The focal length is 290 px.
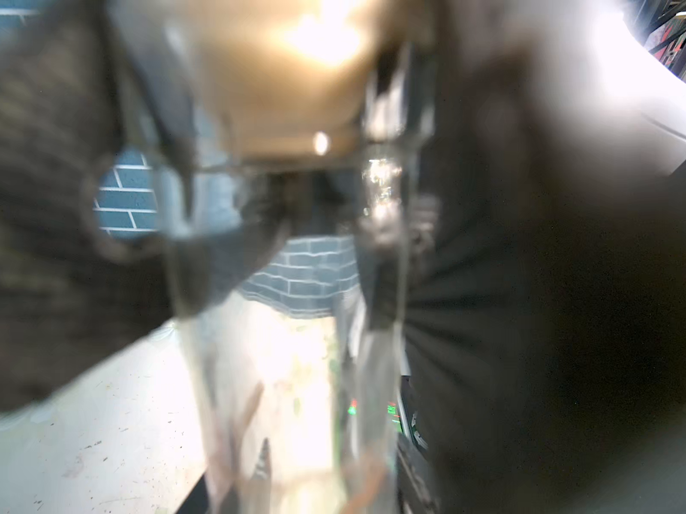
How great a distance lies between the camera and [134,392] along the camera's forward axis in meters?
0.450

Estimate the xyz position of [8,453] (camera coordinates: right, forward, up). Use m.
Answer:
(-0.485, 0.353, -0.265)

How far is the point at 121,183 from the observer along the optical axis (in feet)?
1.651

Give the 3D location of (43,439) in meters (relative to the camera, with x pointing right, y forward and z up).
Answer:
(-0.451, 0.374, -0.256)

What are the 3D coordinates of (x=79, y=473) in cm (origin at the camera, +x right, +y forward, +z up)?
(-36.5, 34.7, -28.1)

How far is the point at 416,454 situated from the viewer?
0.131m

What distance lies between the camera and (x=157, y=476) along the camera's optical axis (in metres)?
0.358

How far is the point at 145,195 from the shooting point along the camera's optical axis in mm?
516

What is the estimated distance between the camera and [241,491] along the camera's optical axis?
0.121 m

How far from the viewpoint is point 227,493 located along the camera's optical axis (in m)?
0.066

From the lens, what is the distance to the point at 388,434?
0.168m

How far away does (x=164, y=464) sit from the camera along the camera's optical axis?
0.370 meters
